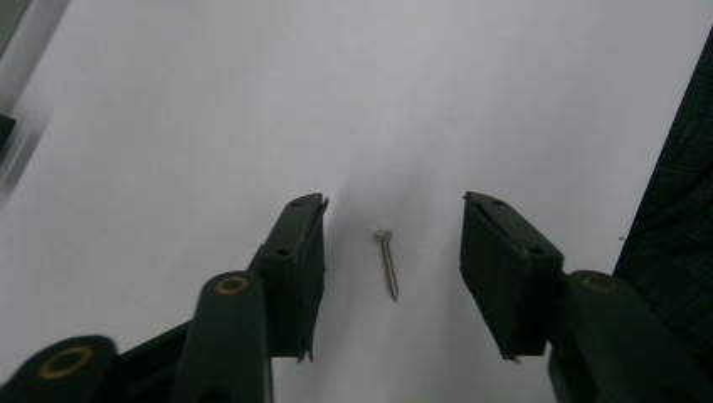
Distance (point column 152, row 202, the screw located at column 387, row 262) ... 3.3 inches
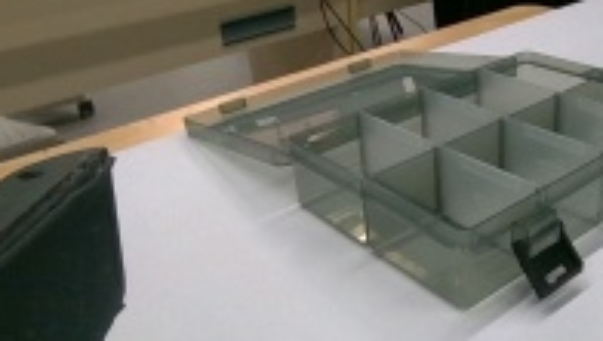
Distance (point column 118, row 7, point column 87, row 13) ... 2.5 inches
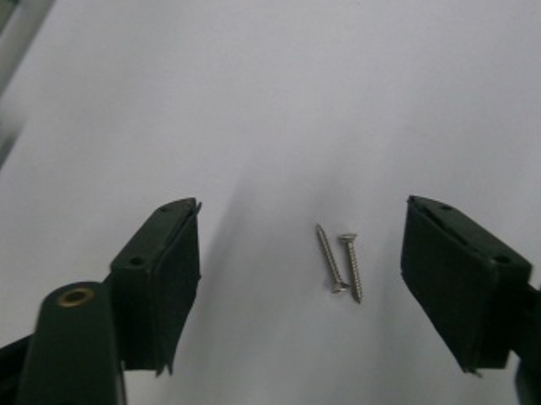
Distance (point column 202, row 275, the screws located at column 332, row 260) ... 1.8 inches
